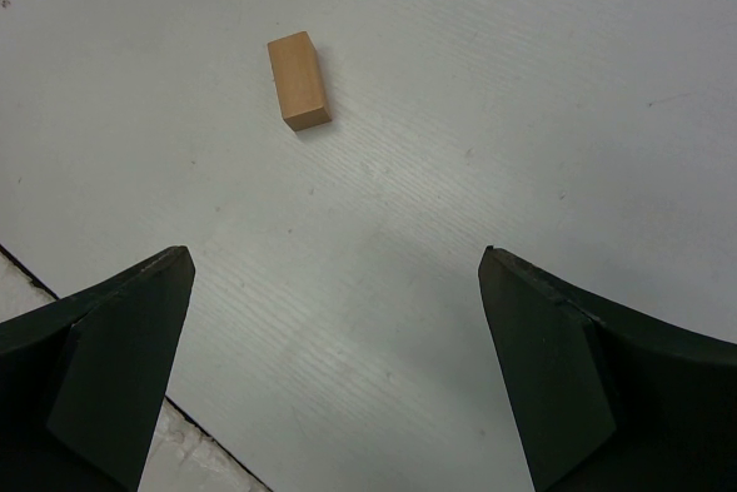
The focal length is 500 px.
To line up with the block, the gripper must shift left.
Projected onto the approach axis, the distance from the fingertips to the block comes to 16 cm.
